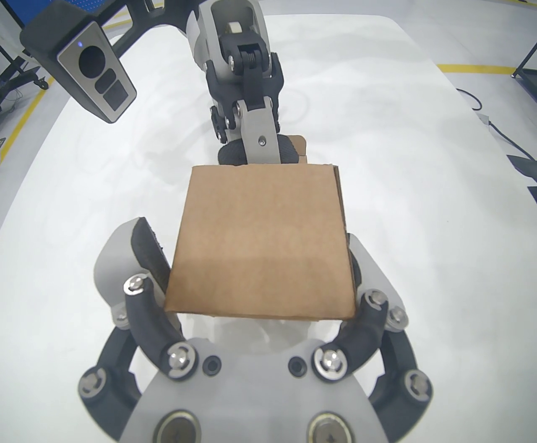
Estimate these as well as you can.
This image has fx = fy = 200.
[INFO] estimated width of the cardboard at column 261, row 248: 8.2 centimeters.
